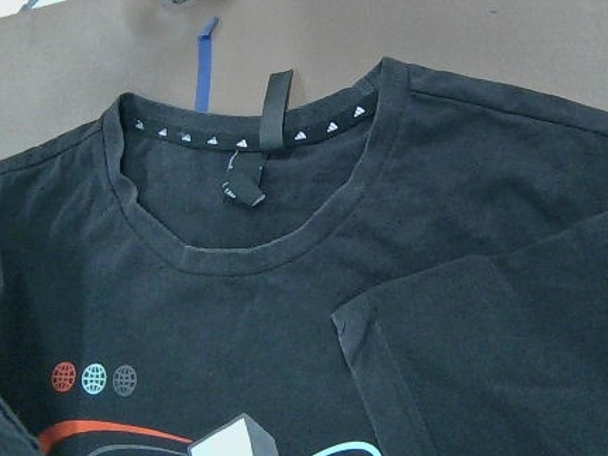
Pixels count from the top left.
true distance the surface at x=467, y=338 to the surface at x=198, y=137 = 8.2 in
the surface at x=54, y=205 z distance from camera = 17.5 in
larger camera distance the surface at x=467, y=338 or the surface at x=33, y=100 = the surface at x=33, y=100
3D distance between the surface at x=54, y=205 and the surface at x=566, y=99 = 12.9 in
